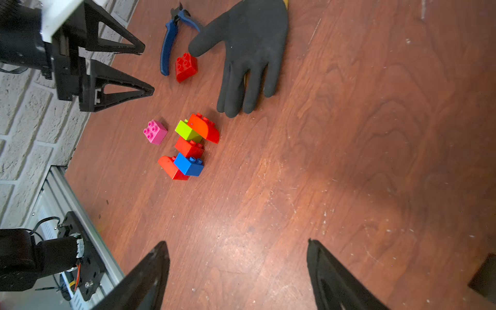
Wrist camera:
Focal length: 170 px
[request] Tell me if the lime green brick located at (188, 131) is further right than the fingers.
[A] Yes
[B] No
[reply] B
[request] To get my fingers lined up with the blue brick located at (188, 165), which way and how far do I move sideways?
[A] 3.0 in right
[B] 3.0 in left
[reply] B
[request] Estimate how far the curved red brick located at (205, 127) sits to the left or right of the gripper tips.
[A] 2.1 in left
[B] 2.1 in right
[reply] A
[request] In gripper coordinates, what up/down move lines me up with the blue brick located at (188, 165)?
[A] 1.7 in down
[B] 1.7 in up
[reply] A
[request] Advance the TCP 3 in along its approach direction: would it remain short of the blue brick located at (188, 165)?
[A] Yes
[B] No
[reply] A
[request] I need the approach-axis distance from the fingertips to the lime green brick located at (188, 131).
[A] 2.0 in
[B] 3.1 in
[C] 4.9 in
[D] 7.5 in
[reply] D
